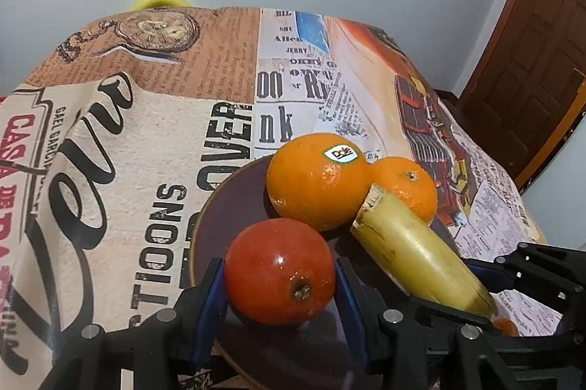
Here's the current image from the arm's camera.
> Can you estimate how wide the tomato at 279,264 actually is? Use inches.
2
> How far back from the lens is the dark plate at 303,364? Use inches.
5
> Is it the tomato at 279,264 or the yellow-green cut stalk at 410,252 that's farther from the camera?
yellow-green cut stalk
